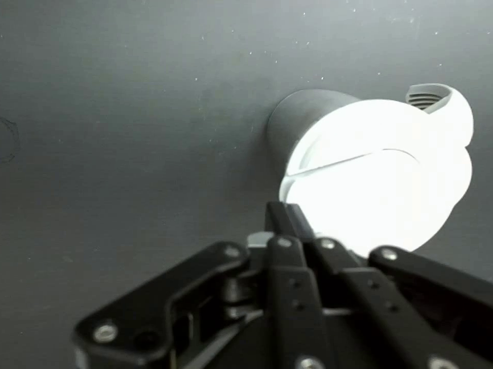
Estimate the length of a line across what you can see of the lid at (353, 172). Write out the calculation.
True size ≈ 9.3 cm
Edge pixels: (282, 176), (472, 166)
Apparent size = √((472 − 282)² + (176 − 166)²) = 190 px
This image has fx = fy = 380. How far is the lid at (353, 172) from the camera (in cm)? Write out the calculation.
Distance from the camera = focal length × true size ÷ apparent size = 380 × 9.3 ÷ 190 = 18.6 cm
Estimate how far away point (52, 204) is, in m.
0.481
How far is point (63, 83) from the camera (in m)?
0.437
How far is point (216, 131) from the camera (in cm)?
43.6
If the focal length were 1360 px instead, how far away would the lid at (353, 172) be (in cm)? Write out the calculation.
Distance from the camera = focal length × true size ÷ apparent size = 1360 × 9.3 ÷ 190 = 66.6 cm
